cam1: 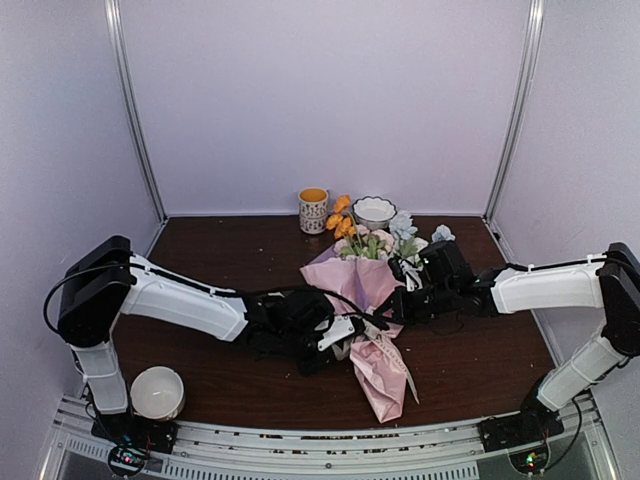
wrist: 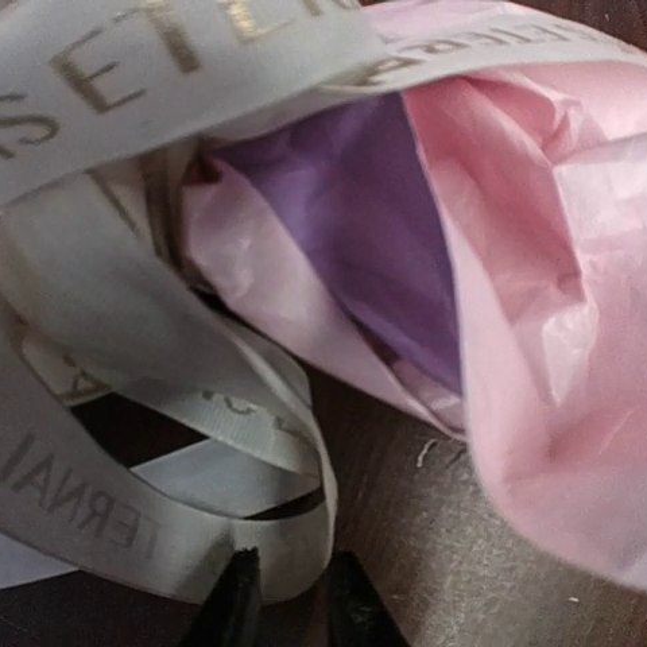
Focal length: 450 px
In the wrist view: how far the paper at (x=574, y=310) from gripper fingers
7.9 centimetres

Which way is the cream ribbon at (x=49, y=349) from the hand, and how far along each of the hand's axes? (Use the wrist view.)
left: 3.9 centimetres, up: 5.8 centimetres and back: 0.6 centimetres

